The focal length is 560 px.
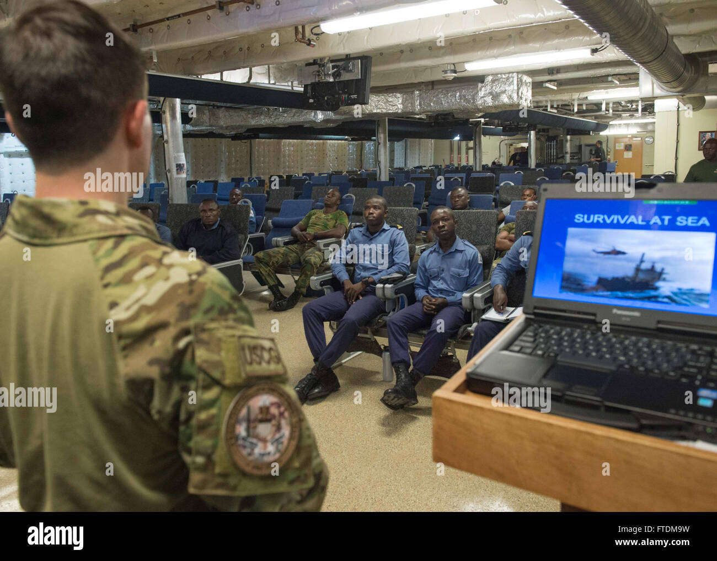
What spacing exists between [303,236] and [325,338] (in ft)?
6.73

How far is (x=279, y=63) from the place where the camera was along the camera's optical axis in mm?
8148

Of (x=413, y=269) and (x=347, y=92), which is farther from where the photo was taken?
(x=347, y=92)

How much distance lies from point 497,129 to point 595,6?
19.1m

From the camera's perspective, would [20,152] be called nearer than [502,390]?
No

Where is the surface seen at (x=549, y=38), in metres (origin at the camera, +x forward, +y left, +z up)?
(7.32, -2.51, 3.19)

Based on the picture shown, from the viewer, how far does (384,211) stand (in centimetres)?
374

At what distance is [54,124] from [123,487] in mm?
365

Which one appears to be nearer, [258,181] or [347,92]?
[347,92]

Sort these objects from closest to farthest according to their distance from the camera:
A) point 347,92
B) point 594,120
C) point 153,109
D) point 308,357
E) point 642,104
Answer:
point 308,357 < point 347,92 < point 153,109 < point 642,104 < point 594,120

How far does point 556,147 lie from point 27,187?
23.3m

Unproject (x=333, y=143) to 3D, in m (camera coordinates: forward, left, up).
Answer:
(21.23, 0.94, 5.26)

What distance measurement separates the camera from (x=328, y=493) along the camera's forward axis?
211cm

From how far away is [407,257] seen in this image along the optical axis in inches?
142

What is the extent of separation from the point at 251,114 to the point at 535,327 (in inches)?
498

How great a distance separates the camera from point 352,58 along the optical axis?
25.0 feet

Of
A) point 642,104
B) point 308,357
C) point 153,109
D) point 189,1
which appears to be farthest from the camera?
point 642,104

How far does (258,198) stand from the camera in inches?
274

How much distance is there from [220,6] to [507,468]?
6.20 meters

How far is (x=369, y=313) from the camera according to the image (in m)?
3.13

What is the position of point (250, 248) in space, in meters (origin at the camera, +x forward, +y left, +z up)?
(5.74, 1.11, 0.33)

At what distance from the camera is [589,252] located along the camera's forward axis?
0.96 metres

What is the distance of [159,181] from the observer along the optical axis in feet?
53.7
